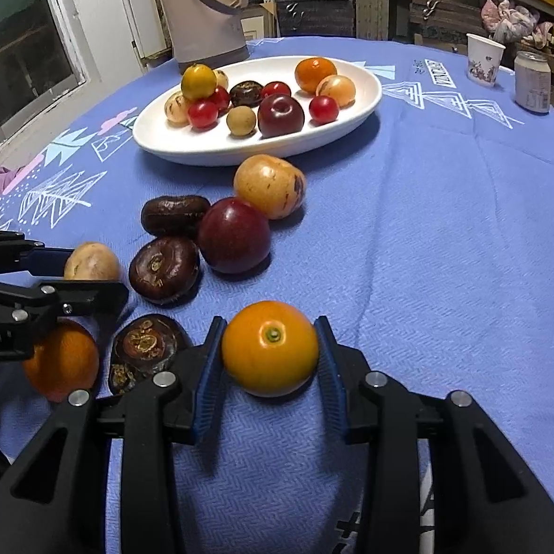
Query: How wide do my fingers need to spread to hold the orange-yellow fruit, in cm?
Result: 3.7 cm
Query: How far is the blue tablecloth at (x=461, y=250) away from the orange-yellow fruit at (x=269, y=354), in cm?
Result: 13.0 cm
